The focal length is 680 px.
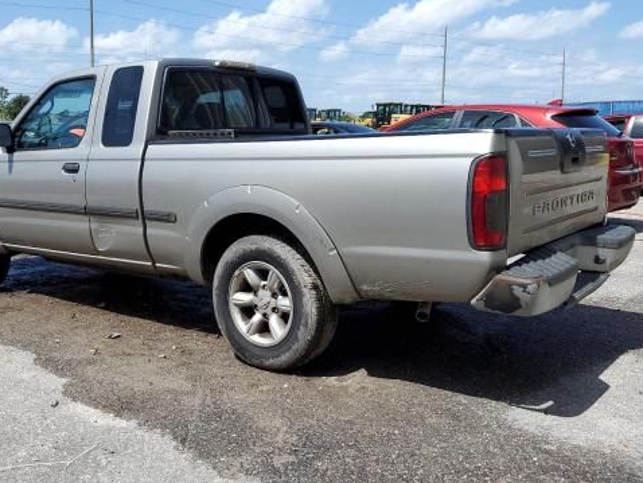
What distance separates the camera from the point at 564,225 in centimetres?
406

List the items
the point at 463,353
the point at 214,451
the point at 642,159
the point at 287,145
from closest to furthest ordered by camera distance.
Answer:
1. the point at 214,451
2. the point at 287,145
3. the point at 463,353
4. the point at 642,159

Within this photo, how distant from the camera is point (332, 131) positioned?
13755 mm

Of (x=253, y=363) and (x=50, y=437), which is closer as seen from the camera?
(x=50, y=437)

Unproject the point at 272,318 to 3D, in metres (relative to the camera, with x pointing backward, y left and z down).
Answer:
(-4.05, 0.29, 0.45)

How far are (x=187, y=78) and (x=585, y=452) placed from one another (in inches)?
134

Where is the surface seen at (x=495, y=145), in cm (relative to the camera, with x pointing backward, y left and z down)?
(-320, -81, -44)

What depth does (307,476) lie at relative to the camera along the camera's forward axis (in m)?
2.91

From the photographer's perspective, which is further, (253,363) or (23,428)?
(253,363)

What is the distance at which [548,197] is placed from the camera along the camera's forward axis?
3.76m

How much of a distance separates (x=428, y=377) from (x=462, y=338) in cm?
82

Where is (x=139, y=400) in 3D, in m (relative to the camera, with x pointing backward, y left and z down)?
(-3.68, 0.99, 0.86)

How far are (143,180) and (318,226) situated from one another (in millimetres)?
1434

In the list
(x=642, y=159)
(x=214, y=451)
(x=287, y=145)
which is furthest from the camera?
(x=642, y=159)

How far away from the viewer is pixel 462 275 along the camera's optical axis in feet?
10.9

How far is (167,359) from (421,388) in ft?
5.28

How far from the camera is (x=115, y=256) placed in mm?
4810

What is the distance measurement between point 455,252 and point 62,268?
524 cm

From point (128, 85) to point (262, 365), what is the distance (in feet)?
7.15

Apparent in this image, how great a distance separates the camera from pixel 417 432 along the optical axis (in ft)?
11.0

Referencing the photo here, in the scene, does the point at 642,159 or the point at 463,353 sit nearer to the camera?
the point at 463,353

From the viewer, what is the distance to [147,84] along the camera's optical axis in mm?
4587

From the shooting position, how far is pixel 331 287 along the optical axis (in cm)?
375
